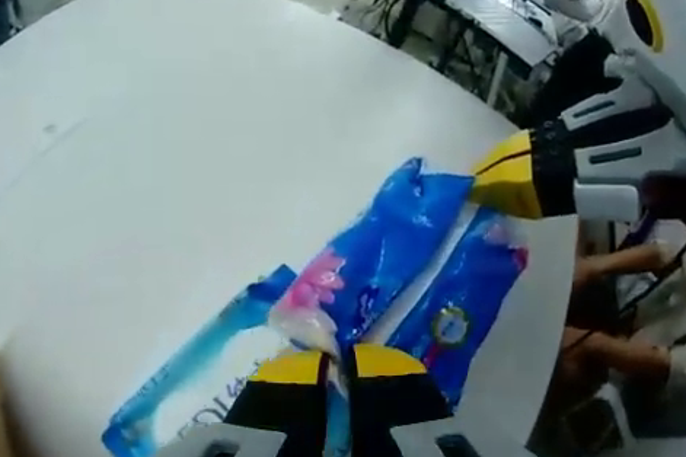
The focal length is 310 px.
Query: Could you tell me the width of the soft blue plastic package at pixel <361, 271>? Use cm. No need to be exact. Answer in a sentence.
Result: The width of the soft blue plastic package at pixel <361, 271> is 3cm.
